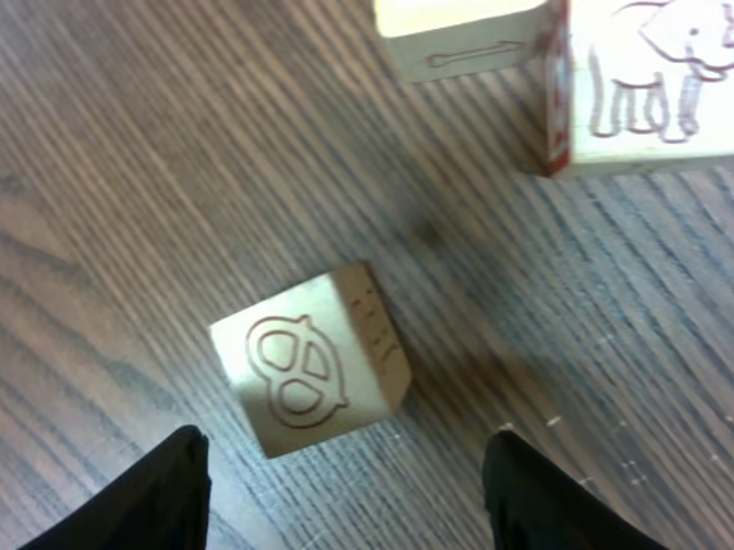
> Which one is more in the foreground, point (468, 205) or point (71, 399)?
point (468, 205)
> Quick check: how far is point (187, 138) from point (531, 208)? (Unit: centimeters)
8.9
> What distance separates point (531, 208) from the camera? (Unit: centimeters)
11.3
